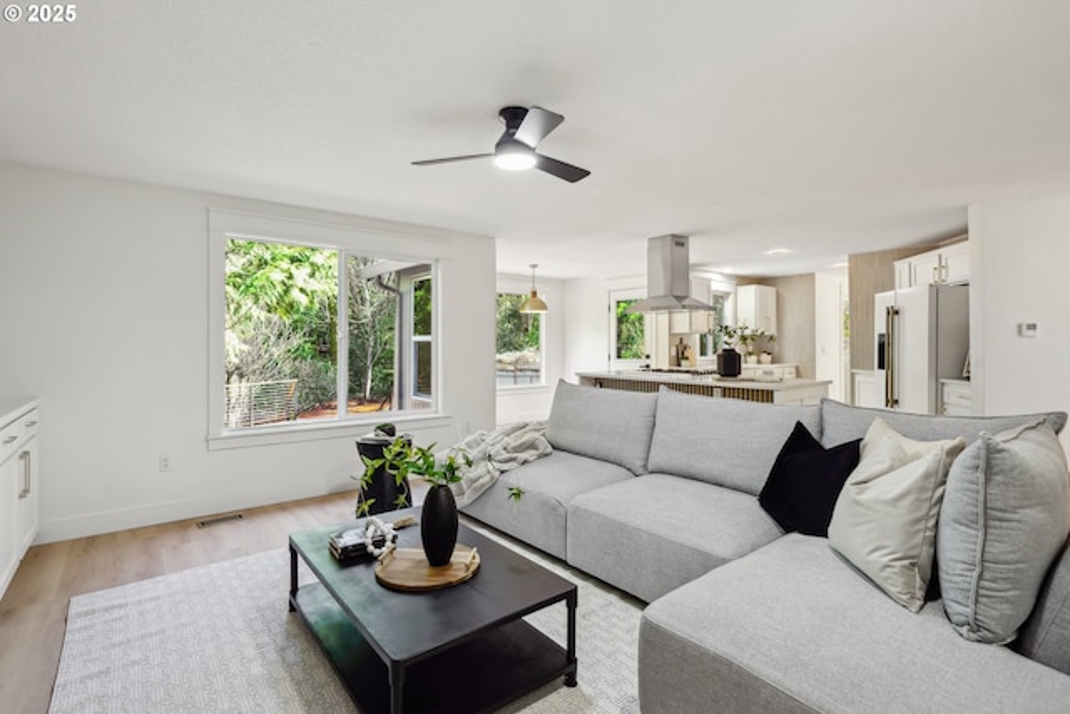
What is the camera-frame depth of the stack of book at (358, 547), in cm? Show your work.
Opposite edges: (328, 549), (397, 537)
True span across the view: about 27.6 cm
Apparent span = sqrt((397 - 328)^2 + (549 - 537)^2) = 70 px
Focal length: about 520 px
Distance from the camera = focal length * true span / apparent span = 520 * 27.6 / 70 = 205.0 cm
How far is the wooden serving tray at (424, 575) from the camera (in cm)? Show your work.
Opposite edges: (374, 568), (479, 566)
True span across the view: about 37.8 cm
Apparent span = sqrt((479 - 374)^2 + (568 - 566)^2) = 105 px
Distance from the camera = focal length * true span / apparent span = 520 * 37.8 / 105 = 187.2 cm
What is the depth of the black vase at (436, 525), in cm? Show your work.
Opposite edges: (439, 483), (439, 567)
True span across the view: about 30.1 cm
Apparent span = 567 - 483 = 84 px
Distance from the camera = focal length * true span / apparent span = 520 * 30.1 / 84 = 186.3 cm
